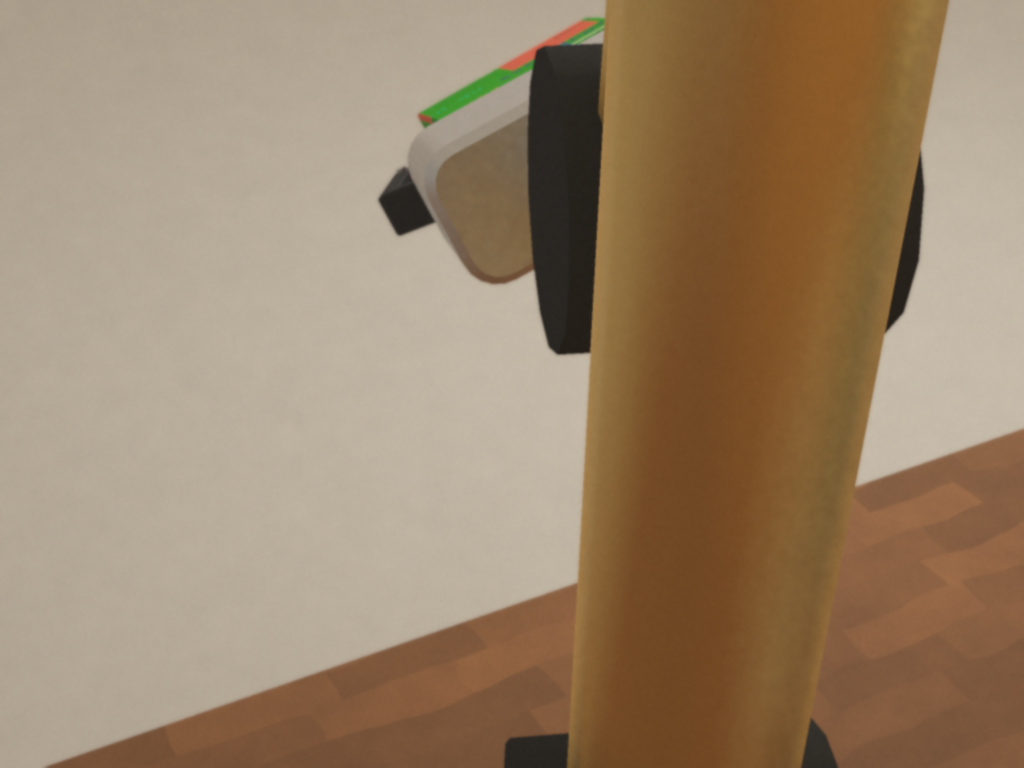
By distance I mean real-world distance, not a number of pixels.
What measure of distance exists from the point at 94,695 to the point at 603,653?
51.48 inches

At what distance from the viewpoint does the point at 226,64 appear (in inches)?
118.08

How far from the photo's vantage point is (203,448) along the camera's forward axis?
1.981 m

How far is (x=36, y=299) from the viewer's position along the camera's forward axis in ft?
7.477

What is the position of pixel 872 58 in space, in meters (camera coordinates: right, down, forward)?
(0.067, -0.061, 0.303)

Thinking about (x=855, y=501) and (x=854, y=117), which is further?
(x=855, y=501)

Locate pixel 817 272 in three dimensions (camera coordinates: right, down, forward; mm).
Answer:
(62, -23, 330)

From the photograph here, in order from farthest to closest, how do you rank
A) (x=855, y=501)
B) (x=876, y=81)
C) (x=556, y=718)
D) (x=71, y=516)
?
(x=71, y=516) → (x=855, y=501) → (x=556, y=718) → (x=876, y=81)

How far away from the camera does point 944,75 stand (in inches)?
117.13

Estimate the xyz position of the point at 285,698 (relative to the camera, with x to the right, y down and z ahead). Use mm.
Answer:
(-104, 144, 743)

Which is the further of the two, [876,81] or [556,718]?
[556,718]

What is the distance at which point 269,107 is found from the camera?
9.308 feet

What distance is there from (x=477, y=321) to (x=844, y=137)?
6.326 feet

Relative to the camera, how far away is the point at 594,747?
1.454 ft

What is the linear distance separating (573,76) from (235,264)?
198.3 centimetres

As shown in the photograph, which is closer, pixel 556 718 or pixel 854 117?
pixel 854 117

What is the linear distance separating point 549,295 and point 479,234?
10.9cm

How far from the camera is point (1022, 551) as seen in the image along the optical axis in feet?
2.738

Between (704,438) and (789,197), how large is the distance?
63 millimetres

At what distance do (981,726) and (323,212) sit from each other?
189.2cm

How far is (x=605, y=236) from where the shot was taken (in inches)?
14.00

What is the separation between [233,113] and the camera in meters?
2.815

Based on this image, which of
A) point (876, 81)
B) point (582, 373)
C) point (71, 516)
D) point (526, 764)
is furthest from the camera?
point (582, 373)
